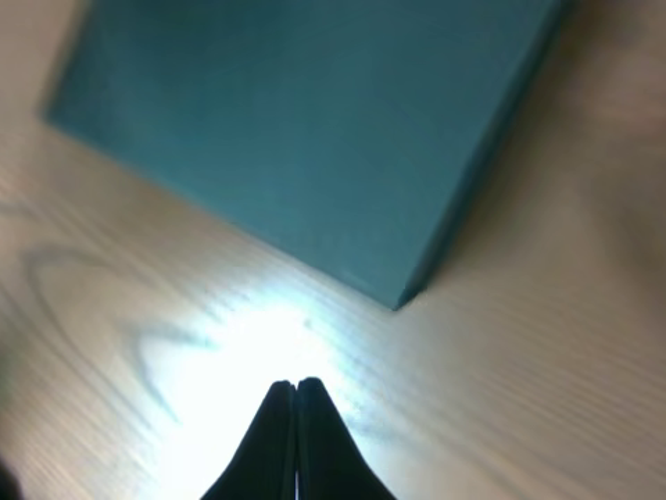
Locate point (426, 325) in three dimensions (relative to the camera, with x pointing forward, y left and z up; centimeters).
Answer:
(24.1, -4.8, -3.9)

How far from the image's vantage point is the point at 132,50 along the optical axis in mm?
202

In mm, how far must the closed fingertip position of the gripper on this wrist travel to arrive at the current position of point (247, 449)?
28

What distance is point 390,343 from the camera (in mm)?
246

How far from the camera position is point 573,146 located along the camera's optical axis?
0.736ft

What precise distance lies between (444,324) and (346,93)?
0.425 ft

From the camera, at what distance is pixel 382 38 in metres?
0.167

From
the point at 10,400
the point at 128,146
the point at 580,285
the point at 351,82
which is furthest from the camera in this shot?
the point at 10,400

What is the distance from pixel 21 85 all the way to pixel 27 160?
63 millimetres

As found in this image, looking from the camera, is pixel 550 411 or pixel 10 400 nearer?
pixel 550 411

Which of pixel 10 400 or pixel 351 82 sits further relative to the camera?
pixel 10 400

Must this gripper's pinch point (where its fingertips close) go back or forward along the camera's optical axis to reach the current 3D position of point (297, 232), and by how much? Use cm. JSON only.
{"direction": "forward", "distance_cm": 8.0}

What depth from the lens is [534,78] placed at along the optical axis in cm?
23.0

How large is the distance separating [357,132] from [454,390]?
0.470 ft

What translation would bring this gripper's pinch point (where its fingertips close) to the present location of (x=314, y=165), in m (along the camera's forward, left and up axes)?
(0.079, -0.002, 0.067)

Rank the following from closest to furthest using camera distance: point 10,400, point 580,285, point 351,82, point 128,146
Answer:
1. point 351,82
2. point 128,146
3. point 580,285
4. point 10,400

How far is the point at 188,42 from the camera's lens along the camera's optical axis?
7.58 inches

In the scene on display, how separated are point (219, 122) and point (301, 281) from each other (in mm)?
109

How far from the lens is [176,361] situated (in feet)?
0.940

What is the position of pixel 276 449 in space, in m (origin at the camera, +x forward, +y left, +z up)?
(0.067, 0.008, -0.030)

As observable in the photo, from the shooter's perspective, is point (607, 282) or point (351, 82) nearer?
point (351, 82)

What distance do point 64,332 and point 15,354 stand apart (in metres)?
0.057

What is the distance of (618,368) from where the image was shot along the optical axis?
0.216 m

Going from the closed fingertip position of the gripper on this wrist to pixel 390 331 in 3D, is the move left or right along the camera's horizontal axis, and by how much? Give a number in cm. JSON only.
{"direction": "right", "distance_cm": 4.0}

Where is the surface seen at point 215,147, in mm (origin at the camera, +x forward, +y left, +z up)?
(186, 50, 43)

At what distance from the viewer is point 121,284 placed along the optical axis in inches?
11.87

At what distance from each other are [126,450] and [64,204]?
18.4 centimetres
